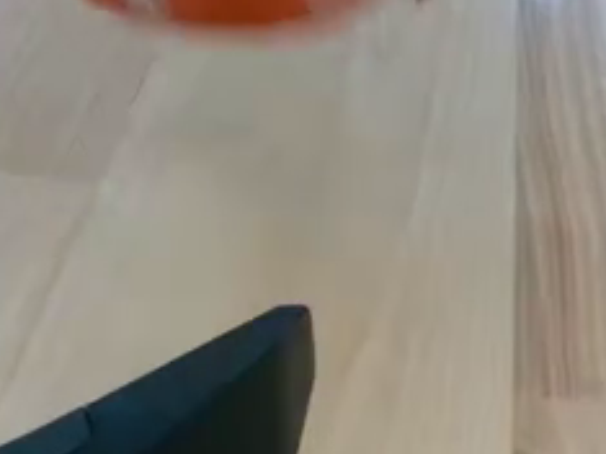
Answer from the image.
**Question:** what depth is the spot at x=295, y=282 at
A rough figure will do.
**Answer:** It's 183 millimeters away.

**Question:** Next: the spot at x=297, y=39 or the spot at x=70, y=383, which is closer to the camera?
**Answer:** The spot at x=70, y=383, it seems.

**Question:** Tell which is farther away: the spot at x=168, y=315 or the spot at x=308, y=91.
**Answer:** My answer is the spot at x=308, y=91.

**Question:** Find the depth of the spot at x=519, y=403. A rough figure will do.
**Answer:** 163 millimeters, roughly.

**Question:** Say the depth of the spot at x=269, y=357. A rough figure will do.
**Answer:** The camera is 93 millimeters from the spot at x=269, y=357.

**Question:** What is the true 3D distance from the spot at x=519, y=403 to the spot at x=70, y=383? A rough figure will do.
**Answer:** About 85 millimeters.

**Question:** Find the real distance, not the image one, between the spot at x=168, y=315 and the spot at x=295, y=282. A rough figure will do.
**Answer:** About 26 millimeters.

